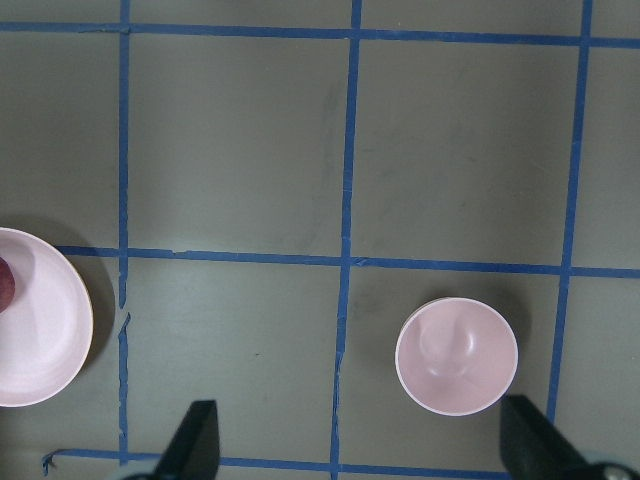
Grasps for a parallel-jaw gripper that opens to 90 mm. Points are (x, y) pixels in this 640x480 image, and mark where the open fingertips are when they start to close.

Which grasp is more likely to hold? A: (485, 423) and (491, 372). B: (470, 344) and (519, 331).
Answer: B

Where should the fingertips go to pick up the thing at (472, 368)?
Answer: [[449, 420], [455, 369]]

